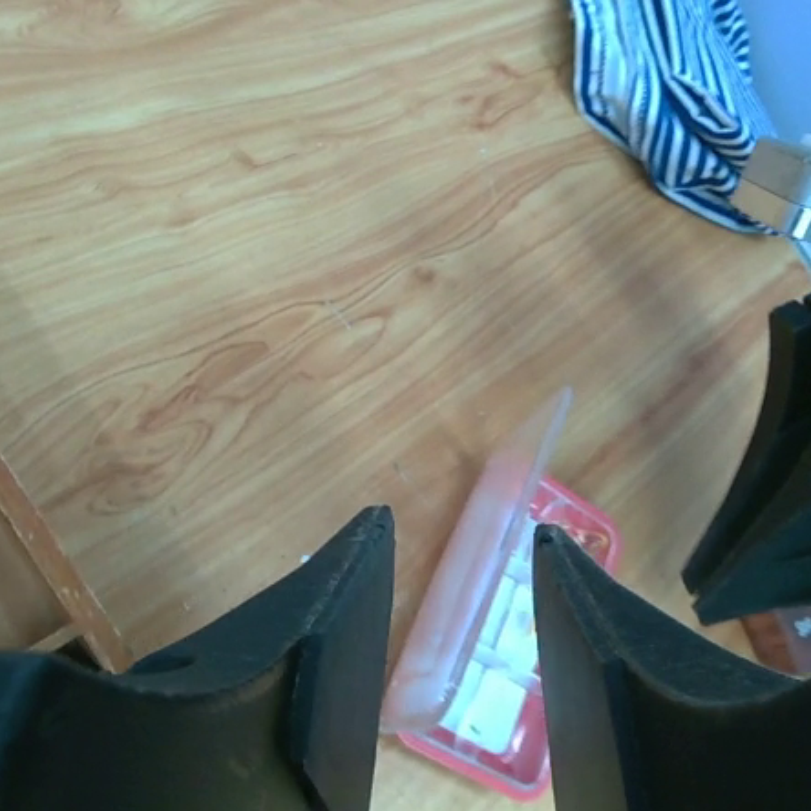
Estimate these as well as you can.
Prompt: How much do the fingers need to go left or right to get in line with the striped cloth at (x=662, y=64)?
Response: 0.103 m right

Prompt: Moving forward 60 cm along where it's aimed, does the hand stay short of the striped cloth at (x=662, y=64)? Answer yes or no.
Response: No

